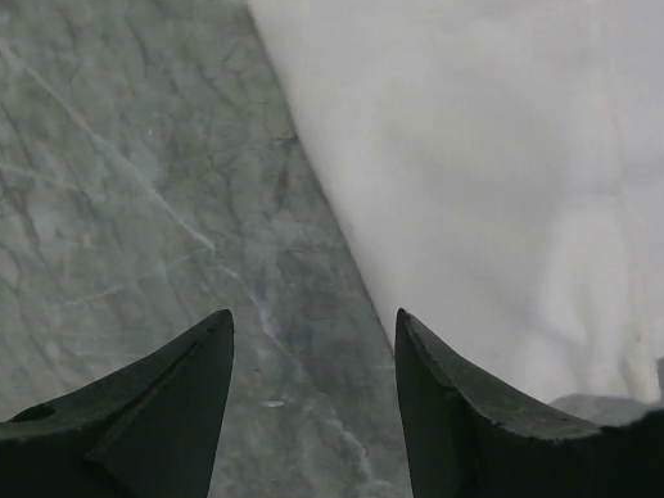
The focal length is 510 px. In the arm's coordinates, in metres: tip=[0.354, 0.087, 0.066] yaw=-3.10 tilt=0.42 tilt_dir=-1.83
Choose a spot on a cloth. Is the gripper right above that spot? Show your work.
Cloth: at (513, 118)
Where the gripper would land: (300, 249)
Gap right in the image ≈ 0.076 m
Gap up in the image ≈ 0.048 m
Image right, in the arm's axes = (cos(yaw), sin(yaw)) = (cos(-3.10), sin(-3.10)) = (-0.999, -0.042)
Image up, in the arm's axes = (-sin(yaw), cos(yaw)) = (0.042, -0.999)
Move = gap right · image right + gap up · image up = 0.076 · (-0.999, -0.042) + 0.048 · (0.042, -0.999) = (-0.074, -0.051) m
Goal = tip + move = (0.354, 0.087) + (-0.074, -0.051) = (0.280, 0.036) m
Distance to move = √((-0.074)² + (-0.051)²) = 0.090 m
Lined up (within 0.02 m)? 0.090 ≥ 0.02, so no
